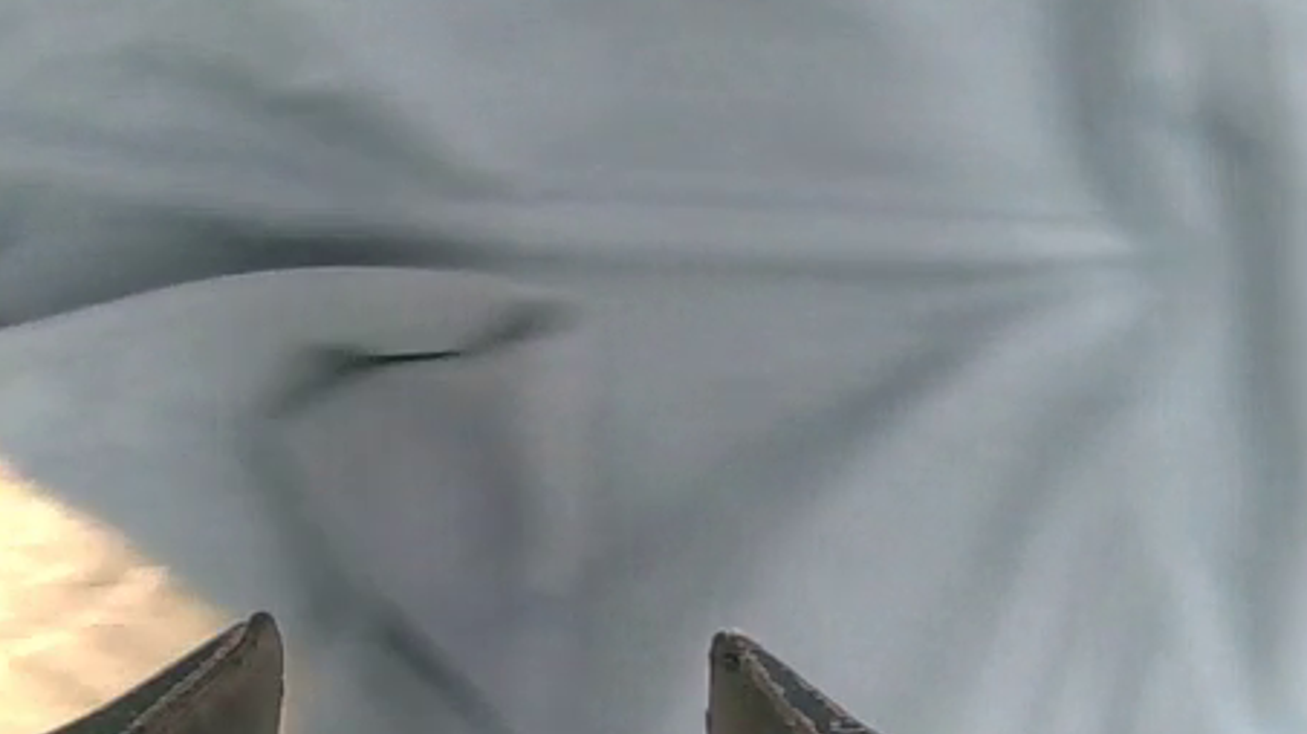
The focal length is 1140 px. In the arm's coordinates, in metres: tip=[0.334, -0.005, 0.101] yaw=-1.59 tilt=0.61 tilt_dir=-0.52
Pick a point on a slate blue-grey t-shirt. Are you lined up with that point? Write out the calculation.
Slate blue-grey t-shirt: pixel (773, 252)
Going straight down, the gripper lands at: (364, 451)
Offset right in the image ≈ 0.090 m
Offset up in the image ≈ 0.039 m
Image right, in the arm's axes = (cos(yaw), sin(yaw)) = (cos(-1.59), sin(-1.59)) = (-0.019, -1.000)
Image up, in the arm's axes = (-sin(yaw), cos(yaw)) = (1.000, -0.019)
Move = offset right × image right + offset up × image up = 0.090 × (-0.019, -1.000) + 0.039 × (1.000, -0.019) = (0.037, -0.091) m
New position = tip + move = (0.334, -0.005) + (0.037, -0.091) = (0.371, -0.096) m
Length of the move = √(0.037² + (-0.091)²) = 0.098 m
Lined up (within 0.02 m)? 0.098 ≥ 0.02, so no
